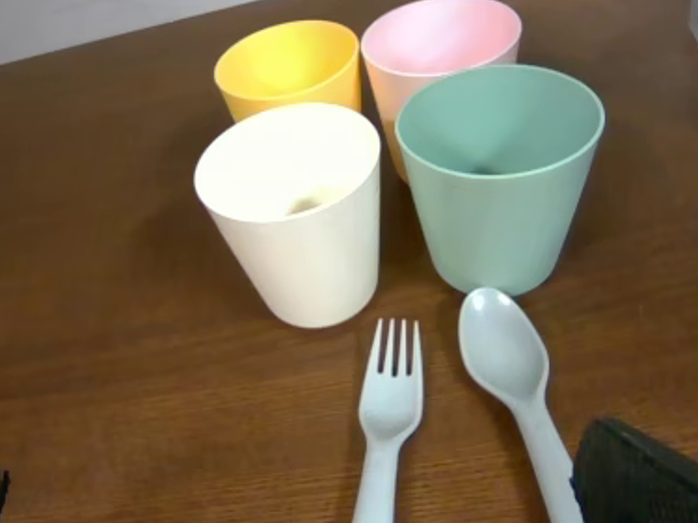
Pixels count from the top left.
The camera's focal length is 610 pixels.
delta depth the spot at 26,99 vs the spot at 116,220 (centimetres)?
Answer: 14.1 centimetres
Relative to the camera, is the spot at 674,442 farther off than the spot at 134,274?
Answer: nope
What's the depth of the spot at 438,23 in this frame (centimetres)?
Answer: 32.3 centimetres
If I'm looking through this camera, how far away is the spot at 404,410 (centimetres)?
Answer: 25.0 centimetres
What's the depth of the spot at 458,237 in this frame (centimetres)?
Answer: 25.0 centimetres
